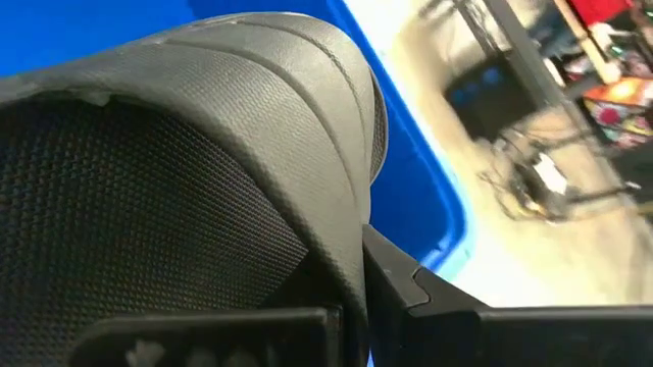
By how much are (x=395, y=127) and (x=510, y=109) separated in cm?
242.1

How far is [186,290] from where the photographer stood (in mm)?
115

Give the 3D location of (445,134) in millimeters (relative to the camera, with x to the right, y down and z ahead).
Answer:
(860, -338, 2363)

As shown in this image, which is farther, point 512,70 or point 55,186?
point 512,70

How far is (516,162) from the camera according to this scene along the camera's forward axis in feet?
9.130

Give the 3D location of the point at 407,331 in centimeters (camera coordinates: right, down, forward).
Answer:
(1.5, 2.8, 6.1)

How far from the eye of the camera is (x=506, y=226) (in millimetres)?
2357

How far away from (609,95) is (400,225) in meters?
3.198

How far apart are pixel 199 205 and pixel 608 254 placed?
4190mm

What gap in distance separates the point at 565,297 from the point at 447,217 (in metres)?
2.873

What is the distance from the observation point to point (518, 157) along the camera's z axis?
282.6cm

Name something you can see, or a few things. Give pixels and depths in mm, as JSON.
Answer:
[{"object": "bin wall", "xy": [409, 174], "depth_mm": 310}]

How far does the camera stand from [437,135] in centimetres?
230.2

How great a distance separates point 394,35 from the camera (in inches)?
97.23

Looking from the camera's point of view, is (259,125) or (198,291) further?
(198,291)

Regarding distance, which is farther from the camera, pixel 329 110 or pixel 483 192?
pixel 483 192

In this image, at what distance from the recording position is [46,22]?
34.3 centimetres

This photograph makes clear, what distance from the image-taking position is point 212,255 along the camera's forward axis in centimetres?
12.1
